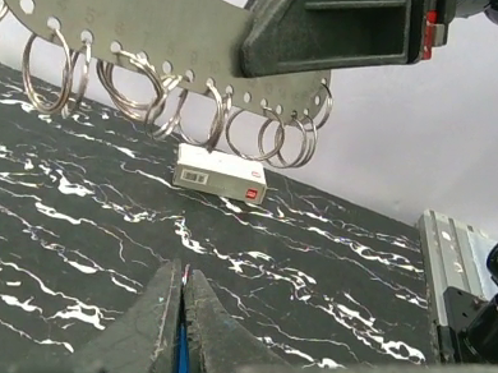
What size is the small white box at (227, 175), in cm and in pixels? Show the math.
Real size ≈ 11.4 cm
Edges: (176, 163), (266, 184)
Size in pixels = √((266 - 176)² + (184 - 163)²) = 92 px
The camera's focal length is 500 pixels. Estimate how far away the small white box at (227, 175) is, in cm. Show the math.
Depth = focal length × real size / size in pixels = 500 × 11.4 / 92 = 62.0 cm
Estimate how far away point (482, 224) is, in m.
0.737
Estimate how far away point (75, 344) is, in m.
0.389
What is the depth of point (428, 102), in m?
0.675
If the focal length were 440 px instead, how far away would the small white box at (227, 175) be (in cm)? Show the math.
Depth = focal length × real size / size in pixels = 440 × 11.4 / 92 = 54.5 cm
